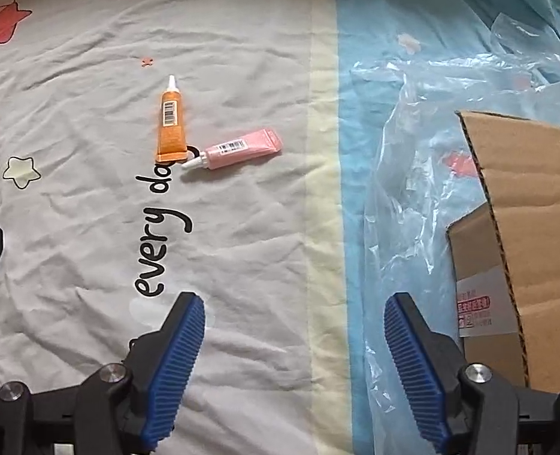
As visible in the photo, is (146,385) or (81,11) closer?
(146,385)

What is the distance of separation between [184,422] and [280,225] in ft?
0.493

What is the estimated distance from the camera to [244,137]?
0.270m

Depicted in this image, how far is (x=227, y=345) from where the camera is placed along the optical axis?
0.228 m

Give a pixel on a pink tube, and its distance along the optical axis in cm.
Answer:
[235, 151], 26.1 cm

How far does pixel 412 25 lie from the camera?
1.114ft

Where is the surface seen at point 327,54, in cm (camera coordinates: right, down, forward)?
(4.4, -16.0, 31.2)

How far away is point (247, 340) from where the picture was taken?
9.07 inches

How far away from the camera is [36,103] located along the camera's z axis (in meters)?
0.263

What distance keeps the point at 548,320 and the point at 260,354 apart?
0.179 m

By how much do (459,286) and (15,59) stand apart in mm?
459

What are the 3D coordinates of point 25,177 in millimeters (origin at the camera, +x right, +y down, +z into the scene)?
(-205, -37, 242)

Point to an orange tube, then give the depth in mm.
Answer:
[170, 124], 261 mm

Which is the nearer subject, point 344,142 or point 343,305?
point 343,305

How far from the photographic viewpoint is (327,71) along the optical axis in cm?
30.5

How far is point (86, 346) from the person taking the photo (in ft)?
0.703

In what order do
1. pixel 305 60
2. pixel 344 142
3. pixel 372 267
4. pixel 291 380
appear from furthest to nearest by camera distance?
pixel 305 60 > pixel 344 142 > pixel 372 267 > pixel 291 380

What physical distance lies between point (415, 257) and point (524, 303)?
172 mm

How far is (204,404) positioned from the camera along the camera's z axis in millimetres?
213
